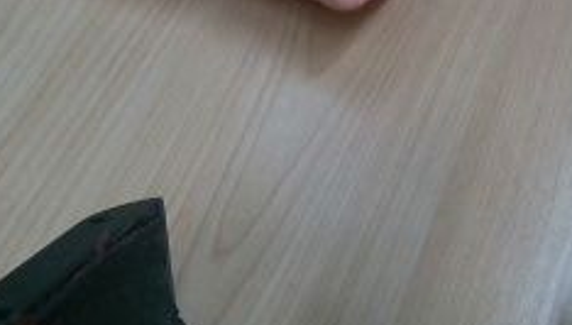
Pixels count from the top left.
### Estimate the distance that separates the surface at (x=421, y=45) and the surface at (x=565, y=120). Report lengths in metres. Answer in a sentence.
The distance from the surface at (x=421, y=45) to the surface at (x=565, y=120) is 0.046 m.

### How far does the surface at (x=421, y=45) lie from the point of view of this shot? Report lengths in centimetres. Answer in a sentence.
Relative to the camera, the surface at (x=421, y=45) sits at a depth of 15.3 cm.

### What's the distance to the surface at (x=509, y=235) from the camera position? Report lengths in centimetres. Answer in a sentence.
From the viewpoint of this photo, the surface at (x=509, y=235) is 11.8 cm away.

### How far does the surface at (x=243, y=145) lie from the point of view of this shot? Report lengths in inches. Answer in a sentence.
The depth of the surface at (x=243, y=145) is 5.9 in.

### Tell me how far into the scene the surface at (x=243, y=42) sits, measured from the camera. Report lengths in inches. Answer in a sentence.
The surface at (x=243, y=42) has a depth from the camera of 6.6 in.

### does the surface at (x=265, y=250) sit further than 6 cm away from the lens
Yes.

